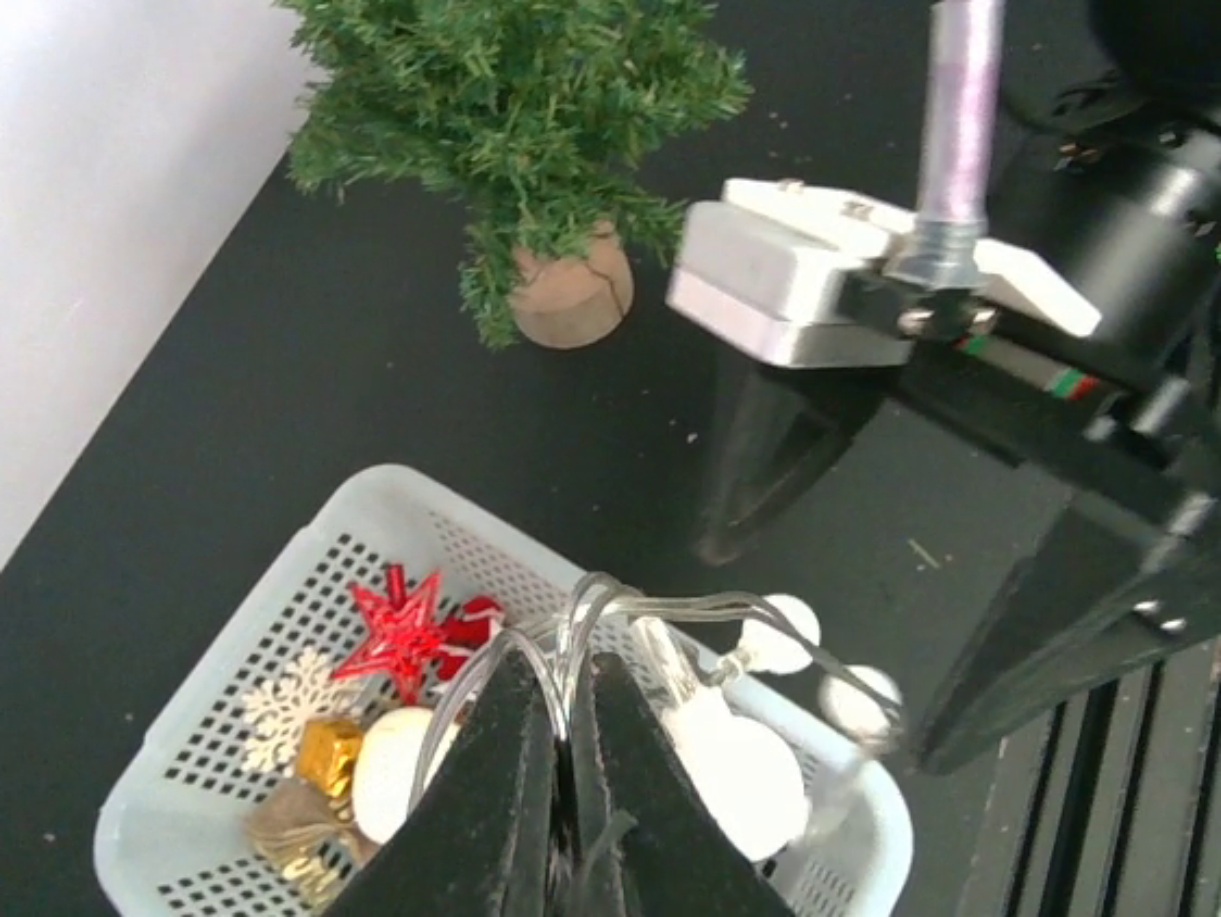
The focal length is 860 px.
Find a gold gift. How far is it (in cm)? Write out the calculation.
Location: (326, 755)
Endpoints: (319, 785), (338, 719)
Span in pixels = √((338 − 319)² + (785 − 719)²) = 69 px
Real span ≈ 3.8 cm
Distance = focal length × real span / span in pixels = 860 × 3.8 / 69 = 47.4 cm
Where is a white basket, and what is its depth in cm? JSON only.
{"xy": [194, 831], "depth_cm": 47.7}
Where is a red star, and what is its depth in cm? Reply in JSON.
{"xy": [398, 631], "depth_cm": 52.8}
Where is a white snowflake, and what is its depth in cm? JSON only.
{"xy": [283, 709], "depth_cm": 50.5}
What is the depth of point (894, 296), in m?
0.164
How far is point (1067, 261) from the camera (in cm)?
19.9
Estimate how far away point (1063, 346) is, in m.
0.190
